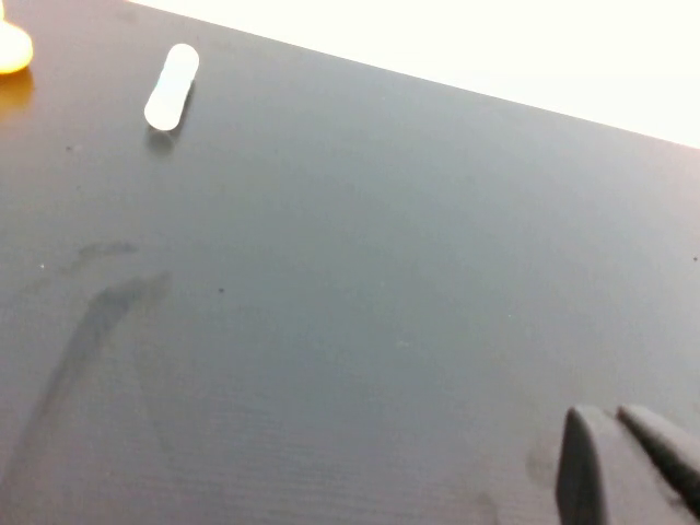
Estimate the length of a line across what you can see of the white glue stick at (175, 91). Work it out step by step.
True size ≈ 2.3 cm
Edges: (155, 84), (189, 96)
Size in the image = √((189 − 155)² + (96 − 84)²) = 36 px
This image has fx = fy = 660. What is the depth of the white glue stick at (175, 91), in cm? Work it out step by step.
Distance from the camera = focal length × true size / size in the image = 660 × 2.3 / 36 = 42.2 cm
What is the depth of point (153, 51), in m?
0.494
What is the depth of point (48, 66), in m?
0.440
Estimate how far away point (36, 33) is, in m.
0.470
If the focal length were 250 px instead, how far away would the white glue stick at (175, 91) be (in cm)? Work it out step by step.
Distance from the camera = focal length × true size / size in the image = 250 × 2.3 / 36 = 16.0 cm
